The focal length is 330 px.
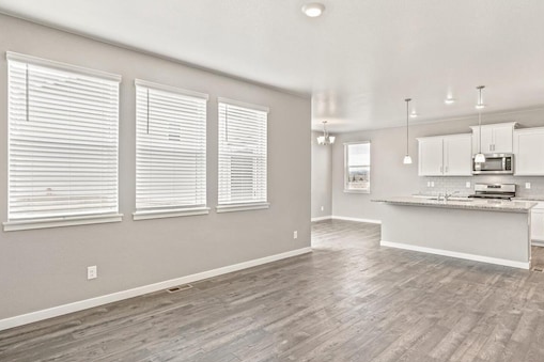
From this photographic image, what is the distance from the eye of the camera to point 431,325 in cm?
295

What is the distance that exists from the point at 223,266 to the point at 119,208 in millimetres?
1622

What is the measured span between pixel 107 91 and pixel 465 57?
398 centimetres

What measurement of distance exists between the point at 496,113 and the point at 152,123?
696cm

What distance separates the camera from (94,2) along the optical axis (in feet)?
9.02

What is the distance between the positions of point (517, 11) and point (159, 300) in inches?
170

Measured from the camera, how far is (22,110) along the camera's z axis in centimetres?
308

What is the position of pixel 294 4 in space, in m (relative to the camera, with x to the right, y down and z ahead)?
(0.19, -1.43, 2.68)

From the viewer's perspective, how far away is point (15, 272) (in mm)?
3061

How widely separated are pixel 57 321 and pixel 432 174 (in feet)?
24.6

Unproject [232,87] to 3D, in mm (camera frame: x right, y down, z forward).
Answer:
(-544, -1317, 4685)

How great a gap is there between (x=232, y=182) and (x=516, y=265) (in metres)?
4.33

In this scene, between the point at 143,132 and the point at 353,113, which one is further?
the point at 353,113

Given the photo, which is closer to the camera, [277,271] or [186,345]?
[186,345]

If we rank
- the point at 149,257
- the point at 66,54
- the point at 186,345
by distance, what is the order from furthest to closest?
the point at 149,257 → the point at 66,54 → the point at 186,345

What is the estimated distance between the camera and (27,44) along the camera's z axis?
3.10 m

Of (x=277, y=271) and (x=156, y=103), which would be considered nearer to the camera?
(x=156, y=103)

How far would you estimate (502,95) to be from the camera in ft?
17.7

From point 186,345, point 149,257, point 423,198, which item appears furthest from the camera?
point 423,198

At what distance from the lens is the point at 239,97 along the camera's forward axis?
4.78 meters

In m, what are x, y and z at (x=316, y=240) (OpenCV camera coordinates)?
(0.94, 1.23, 6.86)

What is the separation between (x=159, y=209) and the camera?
397 centimetres

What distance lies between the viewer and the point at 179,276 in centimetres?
416
